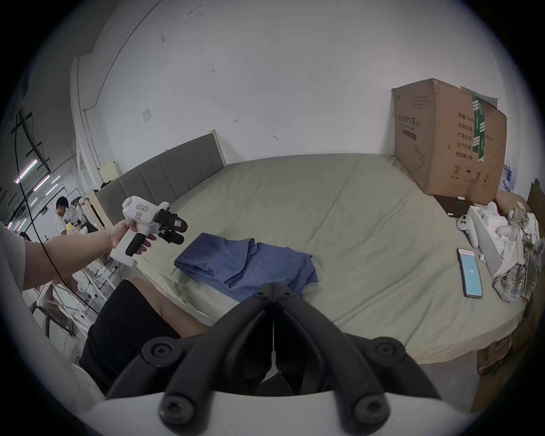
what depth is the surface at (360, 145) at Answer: Close to 99.3 centimeters.
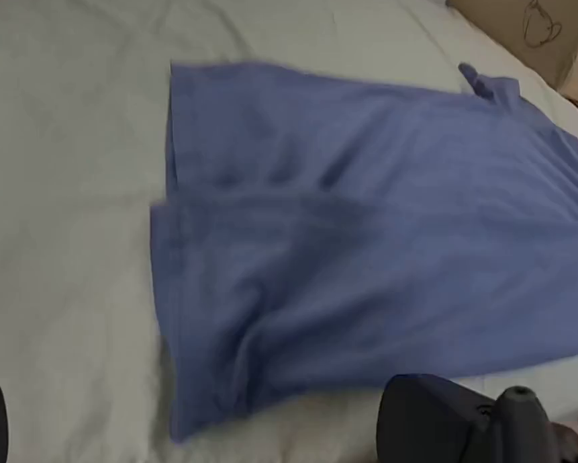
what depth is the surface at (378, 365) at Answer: Close to 20.9 centimeters.
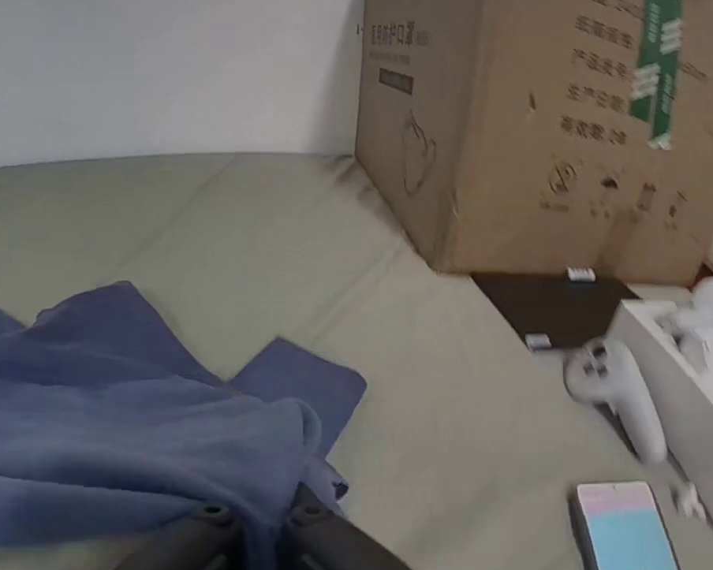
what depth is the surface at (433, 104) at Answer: Close to 56.9 centimeters.
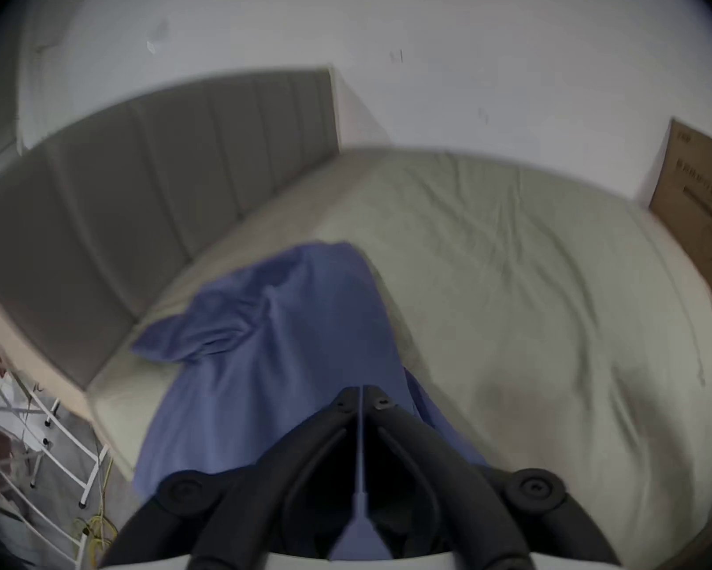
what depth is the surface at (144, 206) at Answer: Close to 29.0 centimeters.
